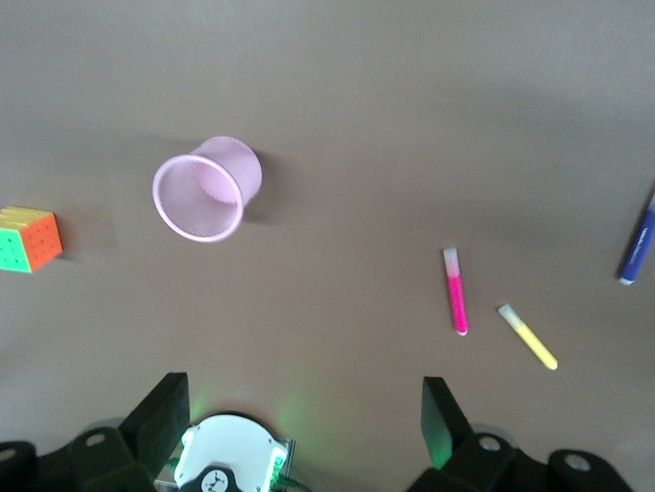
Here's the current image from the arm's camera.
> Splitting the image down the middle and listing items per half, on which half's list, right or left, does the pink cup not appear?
right
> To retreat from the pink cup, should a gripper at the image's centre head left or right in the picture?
right
